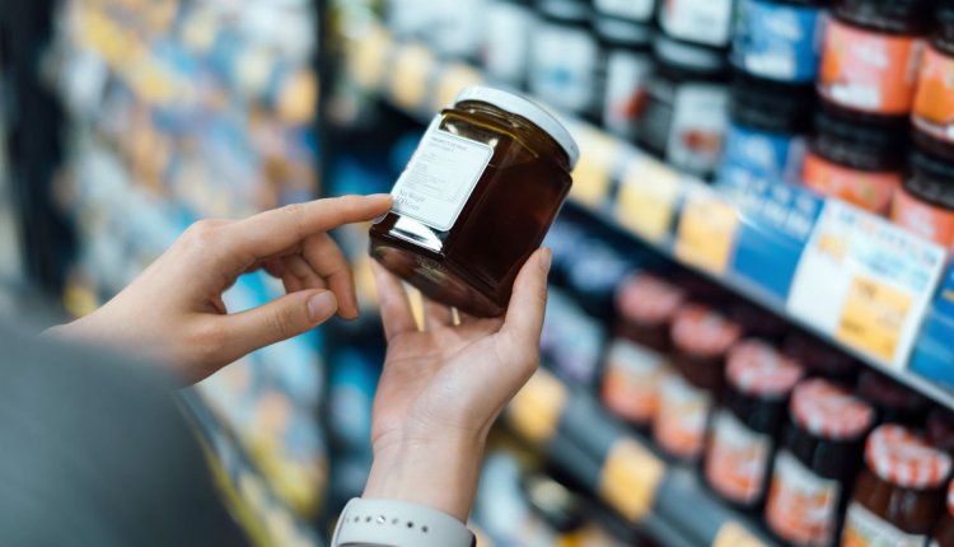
From the lens, the white jar lid @ (527,113) is about 81.5 cm away.
A string stretched from the white jar lid @ (527,113) to the jar with dark contents @ (477,200) would measure 6.1 cm.
Seen from the camera, the jar with dark contents @ (477,200) lies at a depth of 78.5 cm.
The camera is separated from the jar with red lid @ (749,422) by 95.8 cm.
